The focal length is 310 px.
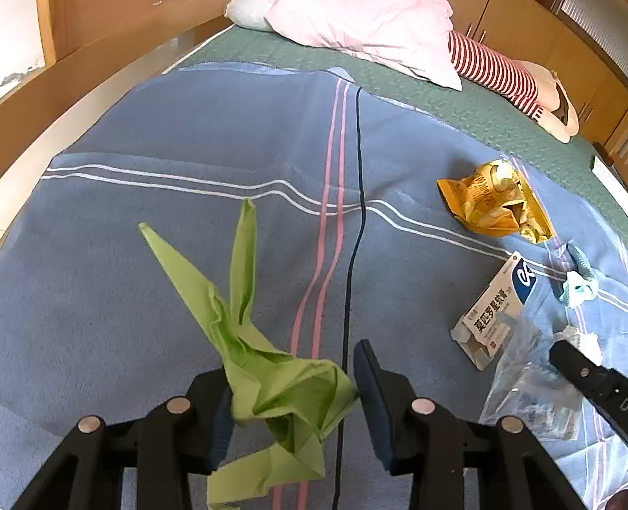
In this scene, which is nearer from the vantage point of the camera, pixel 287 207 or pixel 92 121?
pixel 287 207

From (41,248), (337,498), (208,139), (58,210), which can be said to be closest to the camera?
(337,498)

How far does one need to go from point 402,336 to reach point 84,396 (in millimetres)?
217

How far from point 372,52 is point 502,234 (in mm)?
528

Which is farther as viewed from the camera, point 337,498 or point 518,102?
point 518,102

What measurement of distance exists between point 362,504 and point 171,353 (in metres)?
0.147

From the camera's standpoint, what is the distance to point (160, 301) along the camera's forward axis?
0.182m

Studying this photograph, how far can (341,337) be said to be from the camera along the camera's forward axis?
7.82 inches

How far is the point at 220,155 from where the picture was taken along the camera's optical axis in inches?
10.90

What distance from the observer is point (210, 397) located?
0.077 metres

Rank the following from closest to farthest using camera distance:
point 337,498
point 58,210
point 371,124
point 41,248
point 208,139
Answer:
1. point 337,498
2. point 41,248
3. point 58,210
4. point 208,139
5. point 371,124

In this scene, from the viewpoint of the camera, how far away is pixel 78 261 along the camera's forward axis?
0.598ft

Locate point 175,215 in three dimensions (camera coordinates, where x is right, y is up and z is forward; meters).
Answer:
(-0.109, 0.032, 0.225)

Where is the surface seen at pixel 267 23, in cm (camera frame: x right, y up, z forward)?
(-9.8, 53.8, 55.7)

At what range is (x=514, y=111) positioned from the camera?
2.410ft

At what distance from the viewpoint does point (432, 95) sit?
21.80 inches

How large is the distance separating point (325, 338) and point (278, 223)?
9.7 centimetres

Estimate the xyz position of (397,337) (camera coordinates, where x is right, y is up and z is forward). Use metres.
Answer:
(0.059, -0.057, 0.207)

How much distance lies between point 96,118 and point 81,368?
0.337 meters

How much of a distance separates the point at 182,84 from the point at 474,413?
0.498 metres

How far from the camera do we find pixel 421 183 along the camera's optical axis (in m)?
0.323

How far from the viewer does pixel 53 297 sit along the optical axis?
16.1 cm
